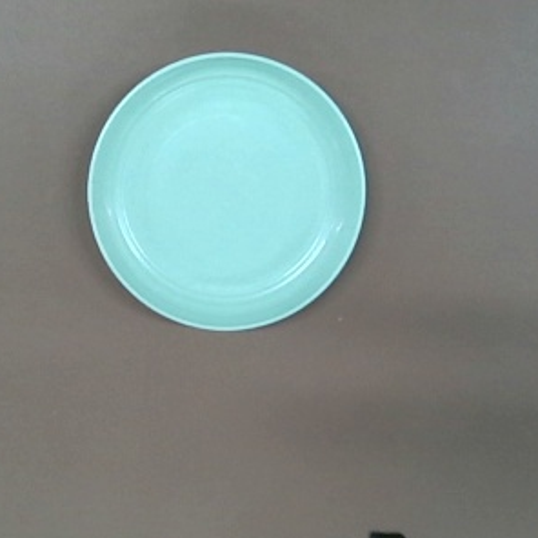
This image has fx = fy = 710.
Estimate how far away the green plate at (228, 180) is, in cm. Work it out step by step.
Real span ≈ 19.9 cm
Edges: (226, 53), (226, 329)
Span in pixels = 329 − 53 = 276 px
Depth = focal length × real span / span in pixels = 710 × 19.9 / 276 = 51.2 cm
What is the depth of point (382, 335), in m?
0.55
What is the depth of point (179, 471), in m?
0.58
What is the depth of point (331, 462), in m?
0.58
